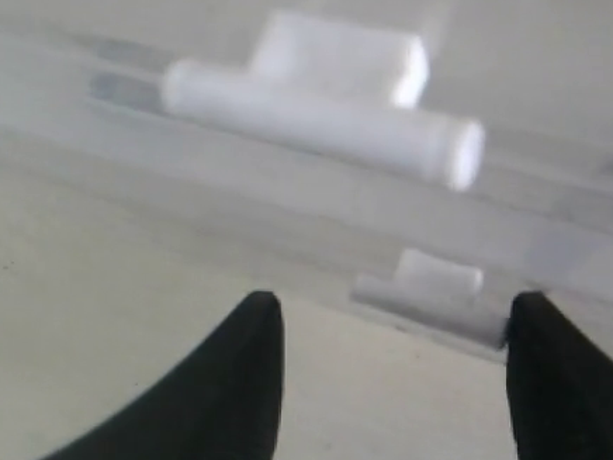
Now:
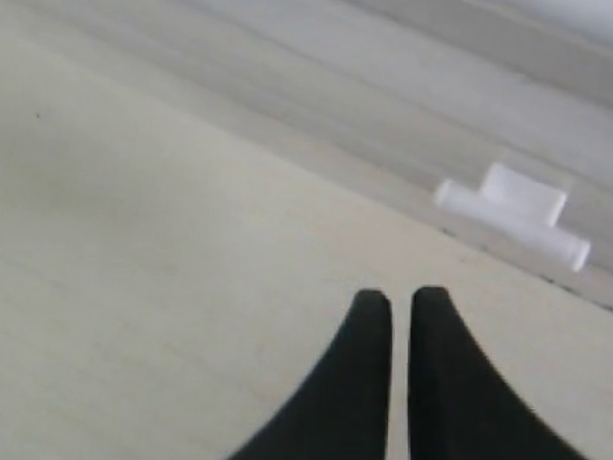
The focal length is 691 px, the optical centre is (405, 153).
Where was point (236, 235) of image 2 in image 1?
hidden
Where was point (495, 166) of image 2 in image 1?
[408, 253]
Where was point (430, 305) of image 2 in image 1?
on the gripper
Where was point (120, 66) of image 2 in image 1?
[81, 210]
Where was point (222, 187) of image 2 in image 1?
[179, 314]
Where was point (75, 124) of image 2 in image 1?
[42, 272]
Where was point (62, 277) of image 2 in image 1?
[33, 426]
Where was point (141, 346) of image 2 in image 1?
out of view
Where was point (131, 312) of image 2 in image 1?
hidden
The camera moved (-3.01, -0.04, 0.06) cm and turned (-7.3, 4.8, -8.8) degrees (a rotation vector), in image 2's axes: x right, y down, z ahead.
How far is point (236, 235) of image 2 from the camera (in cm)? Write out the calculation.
In image 1: hidden, so can't triangulate
Estimated depth ≈ 16.8 cm
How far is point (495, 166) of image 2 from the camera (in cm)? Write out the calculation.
In image 1: (408, 253)
Lens distortion: small
Without the rotation = (408, 253) rotated by (7.3, -4.8, 8.8) degrees = (342, 160)
Disparity in x = 342 - 495 = -153 px
Pixels from centre = 342 - 405 = -63 px
Depth = (focal length · move right - pixels from centre · move ahead) / disparity = (691 · (-3.01) - (-63) · 0.06) / (-153) = (-2079.91 - (-3.78)) / (-153) = -2076.13 / (-153) = 13.6 cm
